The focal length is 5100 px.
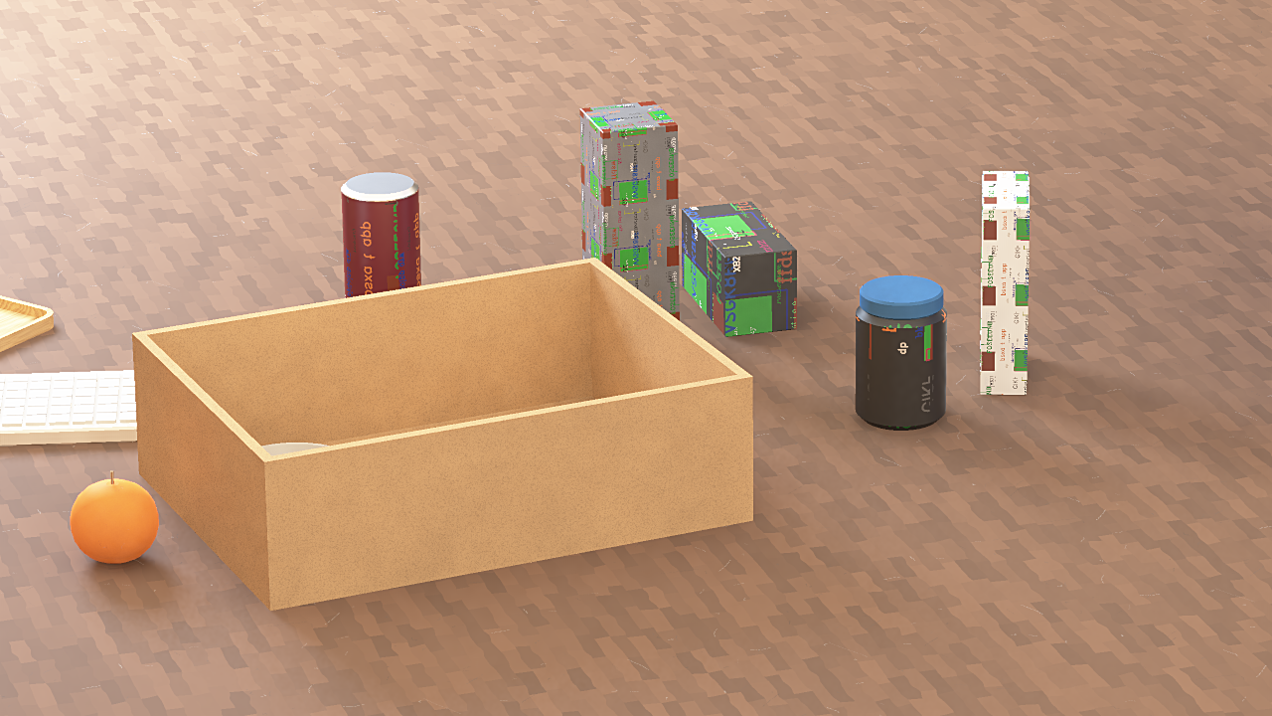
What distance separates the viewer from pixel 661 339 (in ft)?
13.312

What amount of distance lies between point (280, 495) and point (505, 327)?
42.1cm

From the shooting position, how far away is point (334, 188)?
4719mm

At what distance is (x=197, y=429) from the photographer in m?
3.912

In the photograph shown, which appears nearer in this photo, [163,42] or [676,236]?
[676,236]

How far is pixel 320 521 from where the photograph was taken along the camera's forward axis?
3.810m

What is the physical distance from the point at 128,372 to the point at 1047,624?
878 millimetres

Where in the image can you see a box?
(632, 196)

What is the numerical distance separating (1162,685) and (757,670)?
0.292 metres

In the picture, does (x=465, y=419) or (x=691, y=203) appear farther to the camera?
(x=691, y=203)

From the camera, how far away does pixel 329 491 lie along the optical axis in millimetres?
3805

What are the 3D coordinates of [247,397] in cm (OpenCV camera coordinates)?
(-31.0, 3.1, 408.1)

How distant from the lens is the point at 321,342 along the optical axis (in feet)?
13.425

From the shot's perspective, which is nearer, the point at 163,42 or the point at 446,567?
the point at 446,567

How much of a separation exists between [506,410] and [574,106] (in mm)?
807

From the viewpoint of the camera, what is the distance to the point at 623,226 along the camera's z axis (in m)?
4.261

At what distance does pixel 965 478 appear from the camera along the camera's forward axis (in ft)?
13.266

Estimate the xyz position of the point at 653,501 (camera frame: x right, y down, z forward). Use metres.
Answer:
(0.013, 0.110, 3.925)
